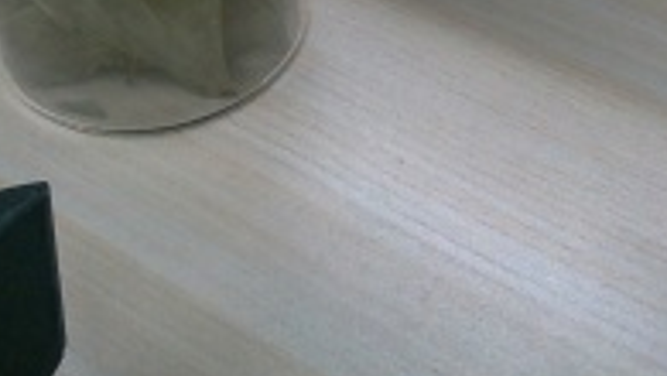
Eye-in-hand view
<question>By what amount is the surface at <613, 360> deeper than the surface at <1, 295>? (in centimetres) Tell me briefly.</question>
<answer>My estimate is 4.2 cm.</answer>
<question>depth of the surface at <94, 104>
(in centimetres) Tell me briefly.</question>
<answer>Around 13.3 cm.</answer>
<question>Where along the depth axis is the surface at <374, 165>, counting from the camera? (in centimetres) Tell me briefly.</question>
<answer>Close to 13.4 cm.</answer>
